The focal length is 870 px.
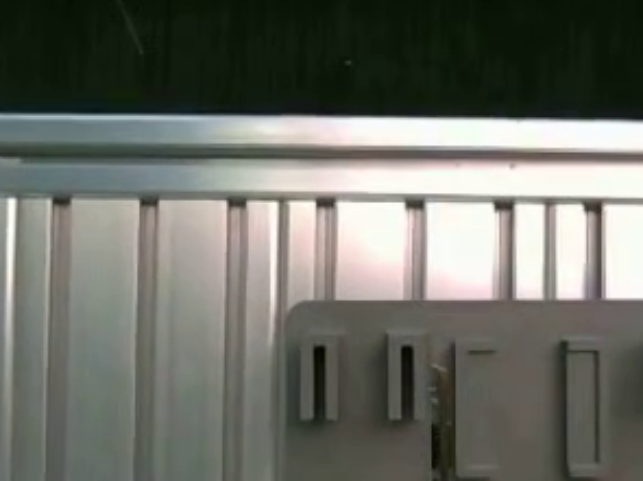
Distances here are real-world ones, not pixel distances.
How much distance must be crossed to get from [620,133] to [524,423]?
13.4cm

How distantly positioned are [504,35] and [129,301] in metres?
0.910

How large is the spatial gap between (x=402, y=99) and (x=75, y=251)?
0.838m

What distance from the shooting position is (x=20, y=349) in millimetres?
388

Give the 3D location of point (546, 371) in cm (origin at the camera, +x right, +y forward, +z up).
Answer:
(9.6, 36.3, -5.6)

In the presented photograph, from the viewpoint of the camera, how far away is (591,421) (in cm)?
35.2

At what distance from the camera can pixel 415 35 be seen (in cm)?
118.6

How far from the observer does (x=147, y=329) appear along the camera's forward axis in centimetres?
38.5

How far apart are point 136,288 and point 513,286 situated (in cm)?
16.6

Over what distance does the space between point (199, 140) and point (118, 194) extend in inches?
1.70

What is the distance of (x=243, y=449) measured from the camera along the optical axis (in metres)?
0.376

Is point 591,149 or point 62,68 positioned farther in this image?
point 62,68

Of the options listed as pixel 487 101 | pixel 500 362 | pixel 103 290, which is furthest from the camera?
pixel 487 101

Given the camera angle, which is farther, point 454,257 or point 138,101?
point 138,101

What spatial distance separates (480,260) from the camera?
377 mm

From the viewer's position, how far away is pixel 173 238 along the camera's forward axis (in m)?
0.388

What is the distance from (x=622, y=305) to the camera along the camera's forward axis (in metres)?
0.364

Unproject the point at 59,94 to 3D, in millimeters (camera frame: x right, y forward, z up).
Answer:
(-351, 1211, 195)

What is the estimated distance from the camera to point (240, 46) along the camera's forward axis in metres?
1.200

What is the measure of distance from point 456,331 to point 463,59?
86.8cm

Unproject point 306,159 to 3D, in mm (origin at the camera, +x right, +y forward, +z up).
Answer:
(-6, 388, 35)

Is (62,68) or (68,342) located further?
(62,68)

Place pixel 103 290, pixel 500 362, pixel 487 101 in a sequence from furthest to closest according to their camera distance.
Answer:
pixel 487 101
pixel 103 290
pixel 500 362
